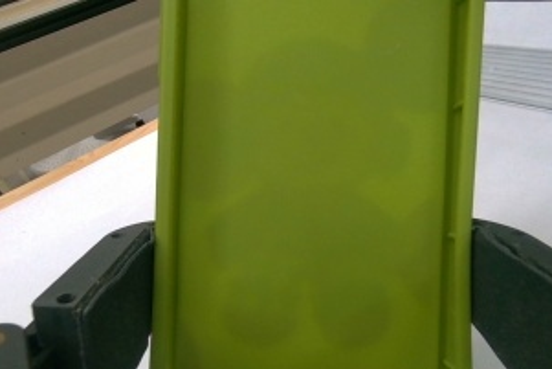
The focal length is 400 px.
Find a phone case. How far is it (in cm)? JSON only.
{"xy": [312, 228], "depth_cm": 9.4}
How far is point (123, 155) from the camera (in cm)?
40.0
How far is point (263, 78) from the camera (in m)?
0.10
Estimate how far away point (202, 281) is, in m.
0.09
